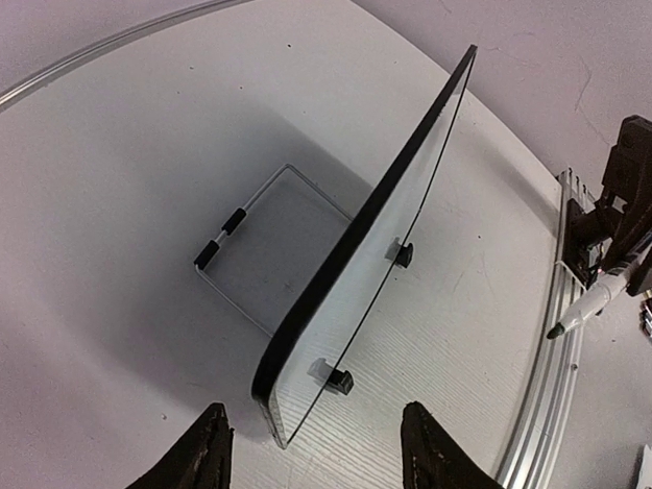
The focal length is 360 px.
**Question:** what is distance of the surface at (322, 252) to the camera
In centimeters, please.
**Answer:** 35.7 cm

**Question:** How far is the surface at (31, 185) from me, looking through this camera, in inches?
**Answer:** 10.2 in

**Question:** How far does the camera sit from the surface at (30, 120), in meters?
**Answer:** 0.282 m

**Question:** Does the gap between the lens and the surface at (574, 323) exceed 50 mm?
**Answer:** yes

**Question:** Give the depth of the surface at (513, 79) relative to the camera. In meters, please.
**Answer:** 0.619 m

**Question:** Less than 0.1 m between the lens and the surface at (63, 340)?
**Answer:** no

